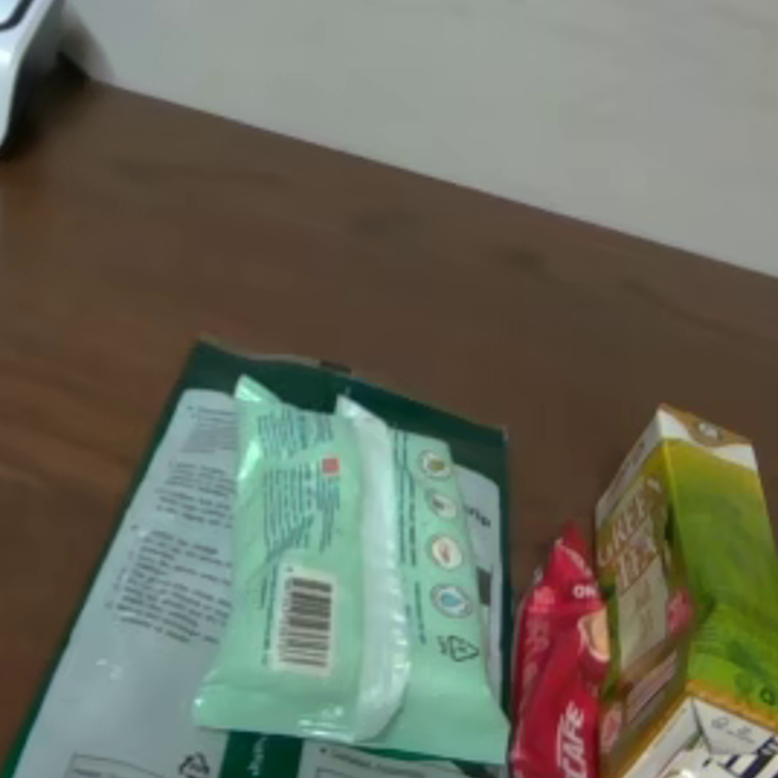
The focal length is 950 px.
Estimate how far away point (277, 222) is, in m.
0.519
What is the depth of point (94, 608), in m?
0.274
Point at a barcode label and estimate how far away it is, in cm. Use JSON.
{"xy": [303, 605], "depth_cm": 26.1}
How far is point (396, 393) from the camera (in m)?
0.409
